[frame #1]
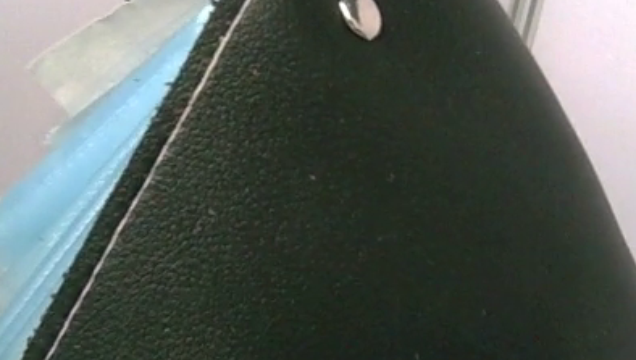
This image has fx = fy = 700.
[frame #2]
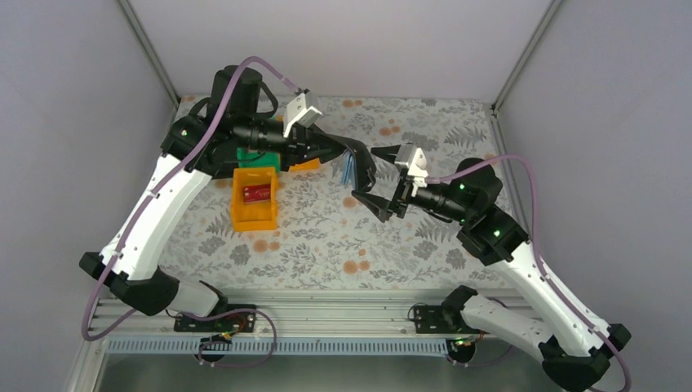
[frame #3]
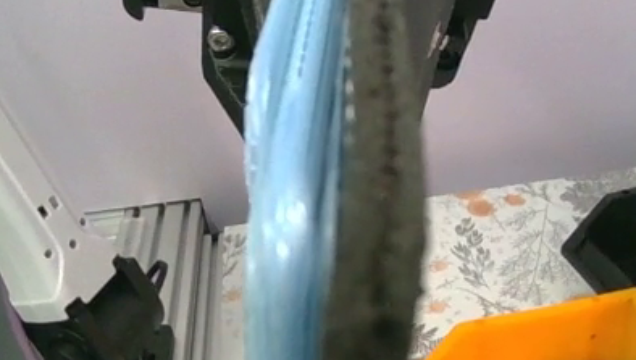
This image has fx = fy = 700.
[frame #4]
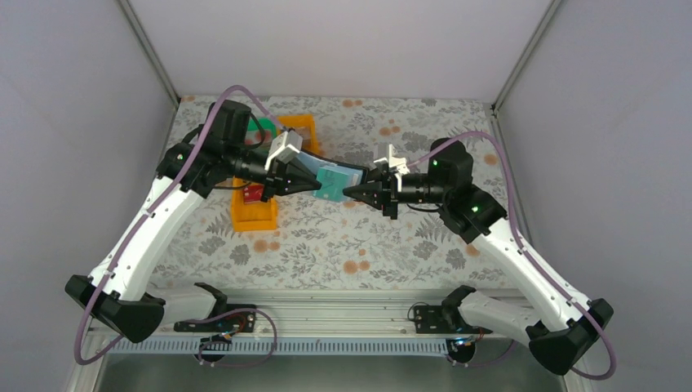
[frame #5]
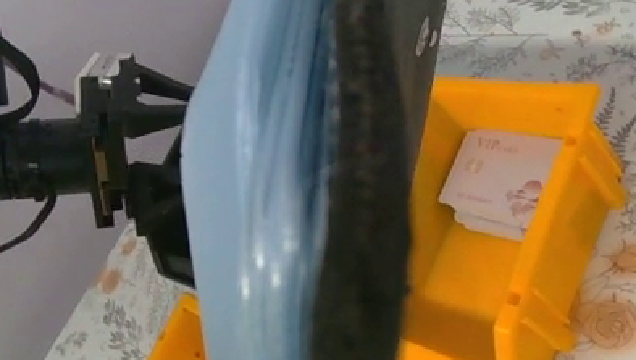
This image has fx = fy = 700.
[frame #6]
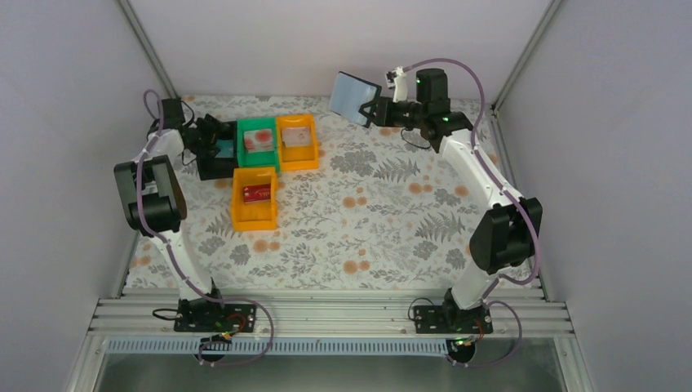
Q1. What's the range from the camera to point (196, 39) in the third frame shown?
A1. ~28.0 in.

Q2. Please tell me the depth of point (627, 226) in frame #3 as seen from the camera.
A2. ~24.8 in.

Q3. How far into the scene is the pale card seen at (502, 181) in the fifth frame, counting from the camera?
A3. ~16.7 in.

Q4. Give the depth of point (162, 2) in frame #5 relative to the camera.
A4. ~29.8 in.

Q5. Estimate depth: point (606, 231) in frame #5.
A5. ~15.9 in.

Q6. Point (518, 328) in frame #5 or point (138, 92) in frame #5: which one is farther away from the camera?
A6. Point (138, 92) in frame #5.

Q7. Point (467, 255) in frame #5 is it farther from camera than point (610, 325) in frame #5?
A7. Yes.

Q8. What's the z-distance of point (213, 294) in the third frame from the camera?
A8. ~26.8 in.

